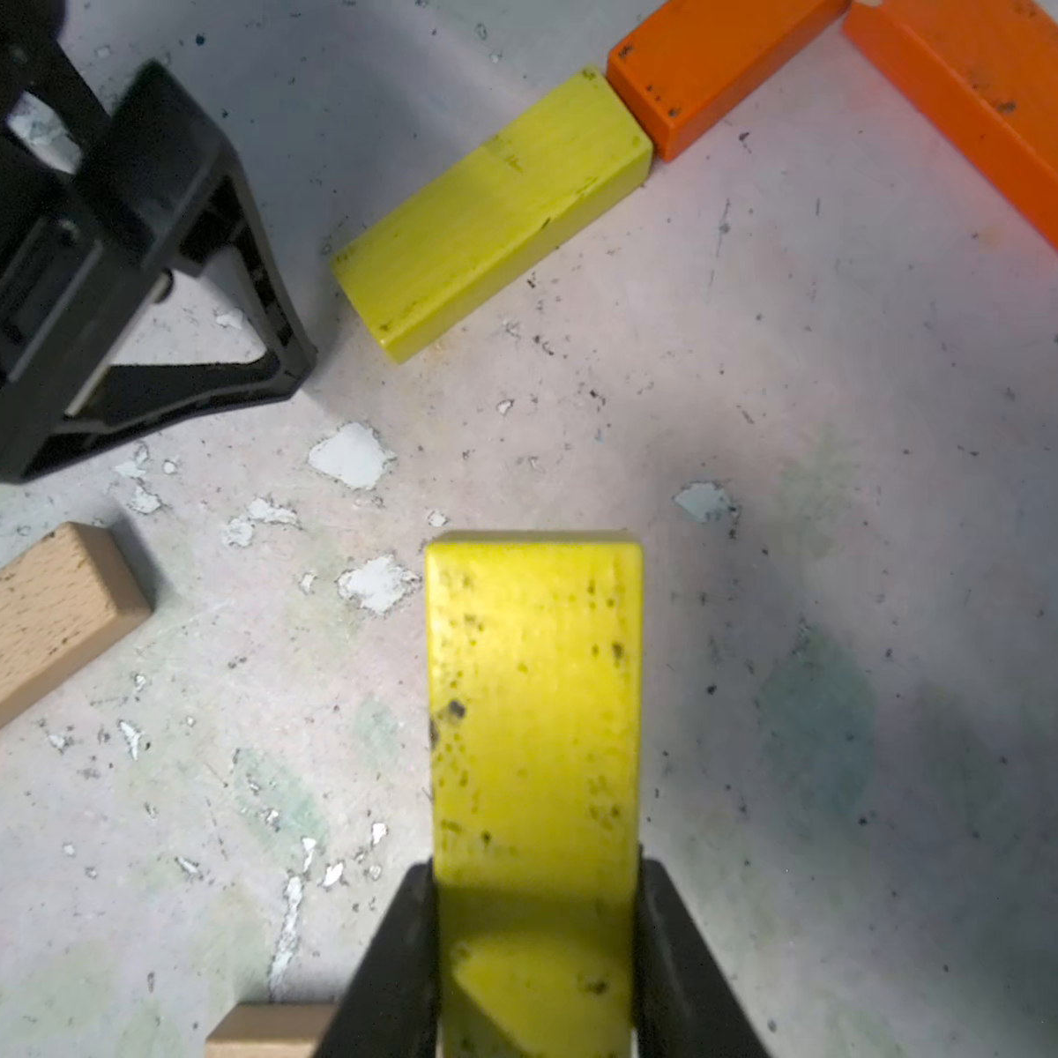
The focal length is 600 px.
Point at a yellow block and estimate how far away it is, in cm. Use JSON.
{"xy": [562, 163], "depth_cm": 15.9}
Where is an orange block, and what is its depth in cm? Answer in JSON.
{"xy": [1003, 82], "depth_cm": 15.5}
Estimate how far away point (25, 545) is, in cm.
17.8
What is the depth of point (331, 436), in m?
0.174
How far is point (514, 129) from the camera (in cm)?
16.1
